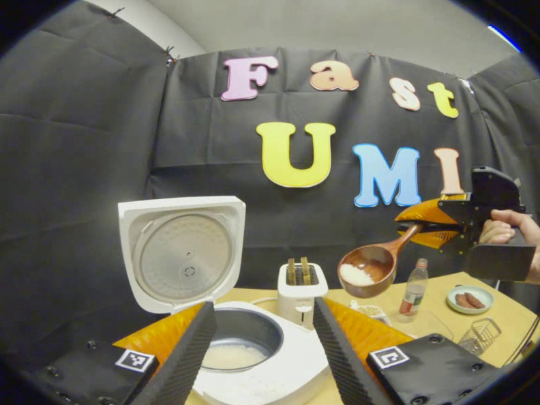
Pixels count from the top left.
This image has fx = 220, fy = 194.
pixel <147, 274> depth value (mm) = 330
pixel <416, 172> depth value (mm) = 912
pixel <160, 95> depth value (mm) = 948
the bottle located at <413, 290> depth value (mm) = 487
pixel <389, 315> depth value (mm) = 558
pixel <181, 151> depth value (mm) = 966
camera-to-pixel <148, 61> distance (mm) = 804
